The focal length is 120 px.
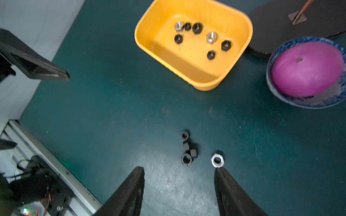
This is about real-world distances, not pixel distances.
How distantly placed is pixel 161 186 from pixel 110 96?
0.268 metres

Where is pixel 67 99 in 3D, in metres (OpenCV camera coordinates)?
(-0.360, -0.021, 0.402)

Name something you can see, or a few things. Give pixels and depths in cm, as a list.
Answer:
- dark teal matte table [112,102]: 35.5 cm
- pink ball [307,68]: 18.3 cm
- yellow-orange plastic storage box [148,41]: 32.8 cm
- blue-patterned bowl [318,101]: 19.7 cm
- shiny silver metal hex nut [217,159]: 25.4 cm

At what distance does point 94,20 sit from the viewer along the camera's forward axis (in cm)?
46.3

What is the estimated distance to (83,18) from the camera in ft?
1.584

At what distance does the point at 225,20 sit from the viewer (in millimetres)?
269

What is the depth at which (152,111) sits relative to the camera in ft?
1.045

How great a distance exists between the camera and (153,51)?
0.341m

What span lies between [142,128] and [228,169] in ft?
0.708

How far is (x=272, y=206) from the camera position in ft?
0.711

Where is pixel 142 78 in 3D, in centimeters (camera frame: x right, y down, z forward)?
(-9.5, -7.3, 34.9)

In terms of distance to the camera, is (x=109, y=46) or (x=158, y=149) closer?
(x=158, y=149)

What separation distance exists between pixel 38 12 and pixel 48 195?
20.56 inches

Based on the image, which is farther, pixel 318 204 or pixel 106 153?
pixel 106 153

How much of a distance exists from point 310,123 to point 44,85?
77.6 centimetres

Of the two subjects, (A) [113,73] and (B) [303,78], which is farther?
(A) [113,73]

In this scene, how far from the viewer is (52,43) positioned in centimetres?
45.5

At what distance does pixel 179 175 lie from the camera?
0.267 meters
